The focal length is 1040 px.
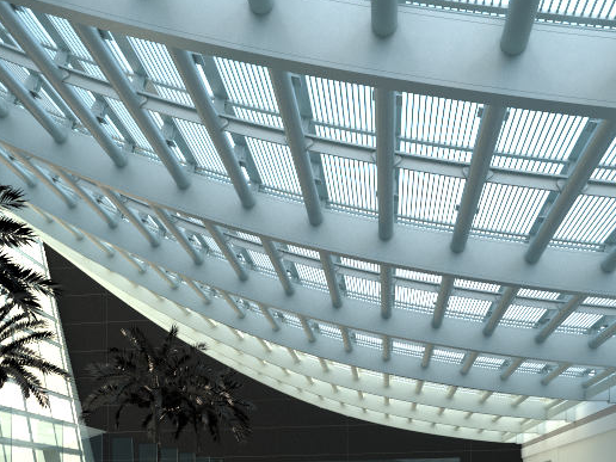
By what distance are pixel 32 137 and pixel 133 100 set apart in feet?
12.9

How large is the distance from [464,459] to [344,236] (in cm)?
3121

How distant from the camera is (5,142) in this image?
1518cm

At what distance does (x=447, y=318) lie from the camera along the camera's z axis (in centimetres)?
2015

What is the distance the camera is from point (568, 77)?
8.24 m

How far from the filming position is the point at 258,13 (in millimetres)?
8543

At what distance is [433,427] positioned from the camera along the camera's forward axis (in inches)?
1711

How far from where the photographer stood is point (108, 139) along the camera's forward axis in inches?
550

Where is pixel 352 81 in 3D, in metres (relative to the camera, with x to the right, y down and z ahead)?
(0.33, -1.11, 8.57)

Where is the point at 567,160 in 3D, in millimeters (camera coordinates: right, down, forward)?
(2638, -664, 11382)

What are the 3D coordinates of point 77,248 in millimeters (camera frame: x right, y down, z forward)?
(-6030, 424, 27468)

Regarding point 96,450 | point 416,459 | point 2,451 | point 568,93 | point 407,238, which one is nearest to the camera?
point 568,93

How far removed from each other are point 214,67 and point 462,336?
34.1ft

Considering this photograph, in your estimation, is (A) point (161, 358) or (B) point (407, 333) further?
(A) point (161, 358)

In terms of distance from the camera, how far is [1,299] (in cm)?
3895

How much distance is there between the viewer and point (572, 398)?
25532mm

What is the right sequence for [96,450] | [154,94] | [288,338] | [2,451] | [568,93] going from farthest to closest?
1. [288,338]
2. [96,450]
3. [2,451]
4. [154,94]
5. [568,93]

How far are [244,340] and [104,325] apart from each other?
601 inches

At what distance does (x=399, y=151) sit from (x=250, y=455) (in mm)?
34499

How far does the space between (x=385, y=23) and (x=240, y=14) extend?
1.14 m

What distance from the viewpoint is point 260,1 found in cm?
836

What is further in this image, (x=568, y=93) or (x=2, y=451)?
(x=2, y=451)

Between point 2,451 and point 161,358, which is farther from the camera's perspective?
point 161,358
